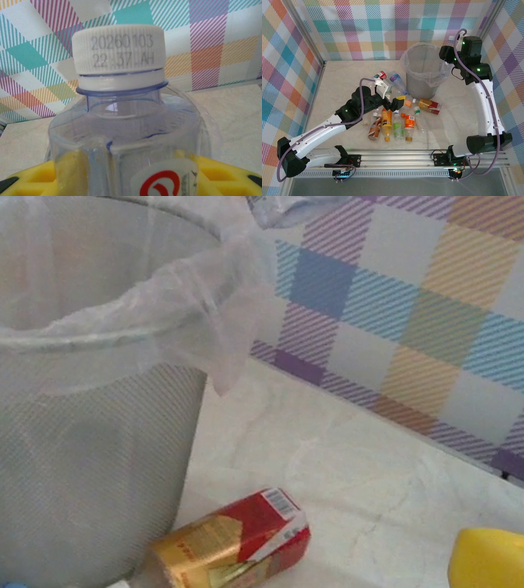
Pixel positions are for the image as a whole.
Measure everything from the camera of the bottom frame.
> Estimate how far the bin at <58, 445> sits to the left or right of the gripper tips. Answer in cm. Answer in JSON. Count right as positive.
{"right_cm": -9}
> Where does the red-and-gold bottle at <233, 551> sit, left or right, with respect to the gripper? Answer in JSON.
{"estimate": "right"}
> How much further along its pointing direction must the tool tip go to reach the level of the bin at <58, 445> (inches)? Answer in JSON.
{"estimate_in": 7}
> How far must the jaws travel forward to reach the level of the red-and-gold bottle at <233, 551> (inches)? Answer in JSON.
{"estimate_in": 9}
